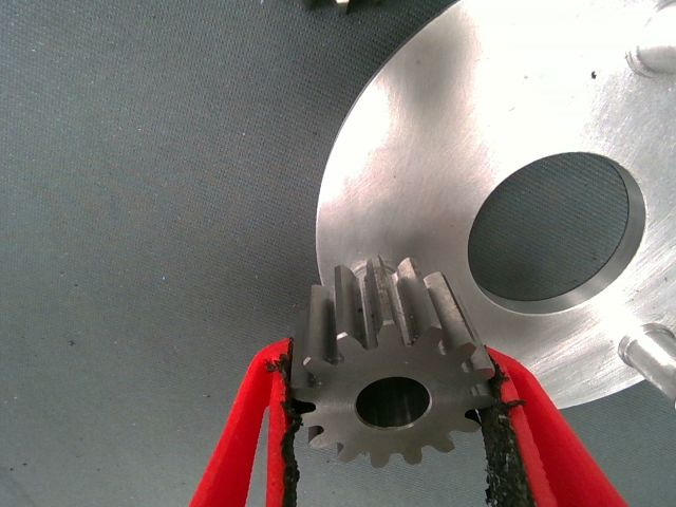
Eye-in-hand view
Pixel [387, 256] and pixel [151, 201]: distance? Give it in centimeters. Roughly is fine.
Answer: Roughly 7 centimeters.
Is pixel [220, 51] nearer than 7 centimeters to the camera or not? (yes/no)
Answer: No.
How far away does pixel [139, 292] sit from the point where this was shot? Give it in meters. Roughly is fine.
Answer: Roughly 0.13 meters.
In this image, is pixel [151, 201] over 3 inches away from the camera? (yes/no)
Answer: Yes.
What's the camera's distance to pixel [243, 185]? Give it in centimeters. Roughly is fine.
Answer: Roughly 11 centimeters.
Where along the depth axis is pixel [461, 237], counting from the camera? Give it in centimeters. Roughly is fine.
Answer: Roughly 11 centimeters.
